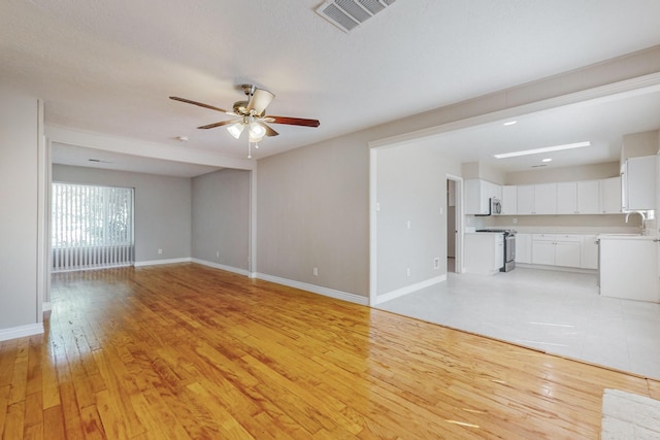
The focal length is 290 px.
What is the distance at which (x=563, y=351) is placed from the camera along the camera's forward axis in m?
2.63

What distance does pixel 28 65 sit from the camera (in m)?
2.44

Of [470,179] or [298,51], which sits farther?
[470,179]

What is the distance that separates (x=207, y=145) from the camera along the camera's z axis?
5.07 meters

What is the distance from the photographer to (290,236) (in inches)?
211

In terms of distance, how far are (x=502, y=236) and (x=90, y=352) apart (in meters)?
7.27

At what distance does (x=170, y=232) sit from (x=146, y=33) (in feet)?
23.4

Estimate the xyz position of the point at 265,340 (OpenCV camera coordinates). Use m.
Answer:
(-0.64, 1.20, 2.93)

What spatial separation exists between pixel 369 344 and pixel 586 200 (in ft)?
22.4

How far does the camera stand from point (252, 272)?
20.2 feet

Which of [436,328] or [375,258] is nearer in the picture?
[436,328]

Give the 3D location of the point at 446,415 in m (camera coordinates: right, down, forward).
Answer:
(0.71, 1.20, 1.80)

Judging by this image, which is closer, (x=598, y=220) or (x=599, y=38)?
(x=599, y=38)

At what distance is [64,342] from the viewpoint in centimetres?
288

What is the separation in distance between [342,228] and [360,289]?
93 centimetres

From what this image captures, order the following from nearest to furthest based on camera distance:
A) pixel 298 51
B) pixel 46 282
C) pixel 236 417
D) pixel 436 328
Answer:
pixel 236 417 < pixel 298 51 < pixel 436 328 < pixel 46 282

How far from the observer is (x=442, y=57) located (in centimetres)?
228

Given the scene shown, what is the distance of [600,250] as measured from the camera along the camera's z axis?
454cm

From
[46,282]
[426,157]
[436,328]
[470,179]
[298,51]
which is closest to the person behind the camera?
[298,51]

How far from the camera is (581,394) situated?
201 cm

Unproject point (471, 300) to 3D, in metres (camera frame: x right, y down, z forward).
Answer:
(2.09, 1.19, 4.34)

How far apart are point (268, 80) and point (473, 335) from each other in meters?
3.23

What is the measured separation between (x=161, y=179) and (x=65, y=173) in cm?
197
